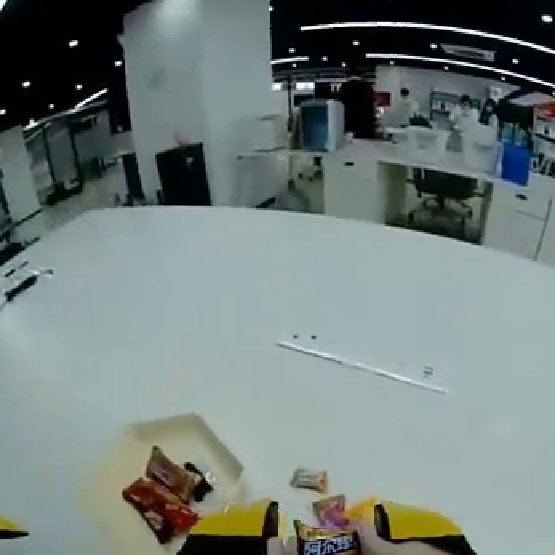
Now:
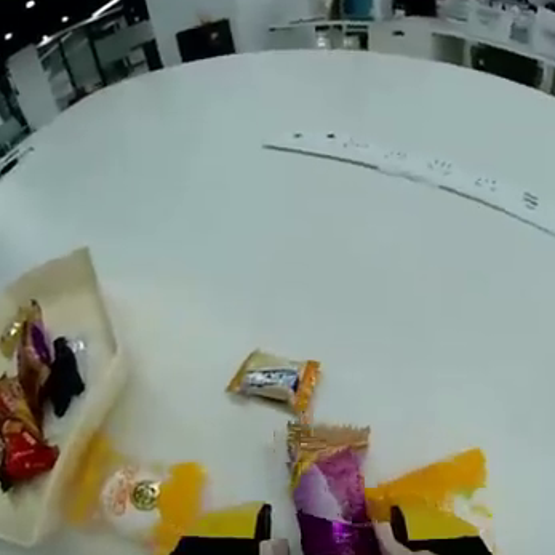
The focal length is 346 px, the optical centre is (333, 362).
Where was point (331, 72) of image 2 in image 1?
[303, 253]
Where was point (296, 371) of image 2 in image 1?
[319, 475]
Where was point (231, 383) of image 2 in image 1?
[291, 481]
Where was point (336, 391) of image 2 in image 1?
[335, 482]
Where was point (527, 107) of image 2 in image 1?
[443, 273]
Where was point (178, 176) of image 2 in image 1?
[224, 361]
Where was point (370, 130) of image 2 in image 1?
[336, 328]
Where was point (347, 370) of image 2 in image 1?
[339, 473]
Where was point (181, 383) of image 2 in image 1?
[267, 483]
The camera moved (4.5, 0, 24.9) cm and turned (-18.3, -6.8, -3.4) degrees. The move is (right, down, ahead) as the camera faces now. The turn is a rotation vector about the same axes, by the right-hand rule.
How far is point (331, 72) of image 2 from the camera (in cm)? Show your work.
In image 1: (303, 253)
Lens distortion: too large to triangulate
Depth ≈ 45.7 cm
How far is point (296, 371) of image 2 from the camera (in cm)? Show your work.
In image 1: (319, 475)
Lens distortion: small
Corrected for the turn = (319, 475) rotated by (18.3, 6.8, 3.4) degrees = (357, 361)
Parallax in x = 357 - 296 = 61 px
Pixels from centre = 357 - 333 = 24 px
Depth = (focal length * move right - pixels from centre * move ahead) / parallax = (346 * 4.5 - 24 * 24.9) / 61 = (1557 - 597.6) / 61 = 959.4 / 61 = 15.7 cm
